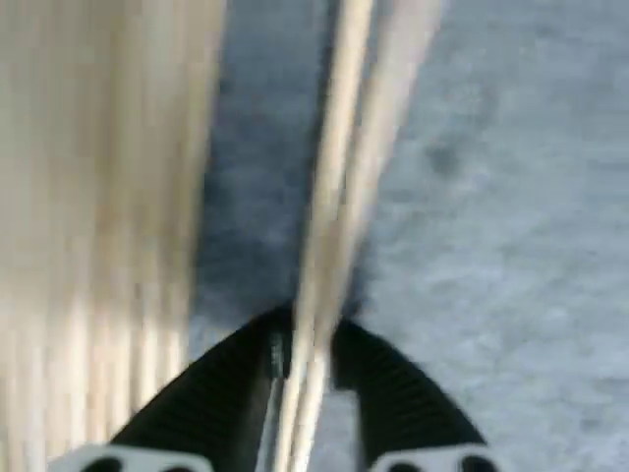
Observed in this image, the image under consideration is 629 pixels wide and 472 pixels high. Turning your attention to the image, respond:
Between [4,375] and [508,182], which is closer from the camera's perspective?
[508,182]

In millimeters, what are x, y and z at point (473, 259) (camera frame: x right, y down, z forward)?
(37, 6, 111)

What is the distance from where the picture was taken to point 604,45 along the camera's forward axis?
0.285 feet

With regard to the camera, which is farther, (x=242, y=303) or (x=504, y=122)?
(x=242, y=303)

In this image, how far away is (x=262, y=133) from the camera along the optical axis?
0.357ft

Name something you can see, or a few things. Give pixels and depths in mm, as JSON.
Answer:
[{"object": "loose chopsticks", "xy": [109, 197], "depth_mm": 111}]

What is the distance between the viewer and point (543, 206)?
0.103 metres

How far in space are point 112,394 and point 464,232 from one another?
0.110m

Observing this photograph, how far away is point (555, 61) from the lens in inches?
3.49

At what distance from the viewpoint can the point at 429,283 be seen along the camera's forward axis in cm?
11.6

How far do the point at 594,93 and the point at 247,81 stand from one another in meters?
0.074

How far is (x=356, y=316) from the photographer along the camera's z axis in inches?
4.77

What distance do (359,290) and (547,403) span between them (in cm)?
6.5

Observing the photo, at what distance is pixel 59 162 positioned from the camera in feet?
0.354

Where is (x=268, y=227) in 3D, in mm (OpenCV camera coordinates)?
(-16, -2, 120)

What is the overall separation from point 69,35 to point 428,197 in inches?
3.46

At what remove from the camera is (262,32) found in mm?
98
